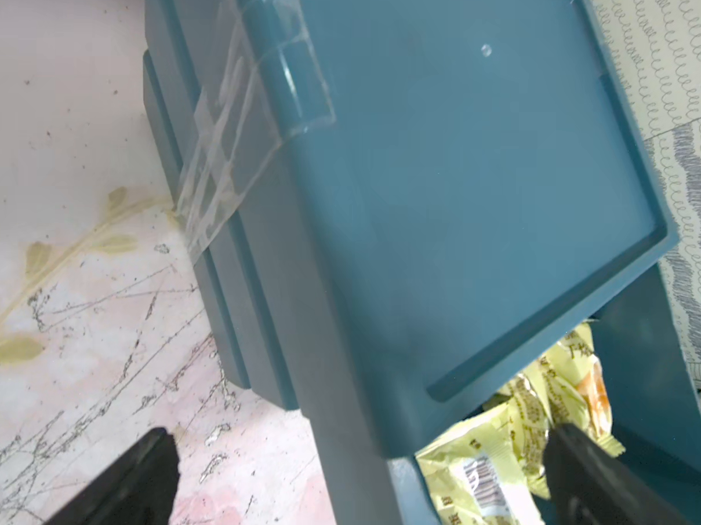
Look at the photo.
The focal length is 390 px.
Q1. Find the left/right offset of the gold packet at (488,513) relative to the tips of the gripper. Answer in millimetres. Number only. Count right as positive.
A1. +54

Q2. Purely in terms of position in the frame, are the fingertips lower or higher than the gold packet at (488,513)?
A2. higher

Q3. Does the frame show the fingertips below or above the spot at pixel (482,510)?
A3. above

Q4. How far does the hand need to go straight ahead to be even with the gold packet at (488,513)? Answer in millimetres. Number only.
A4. 36

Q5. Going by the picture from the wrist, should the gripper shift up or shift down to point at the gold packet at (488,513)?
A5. down

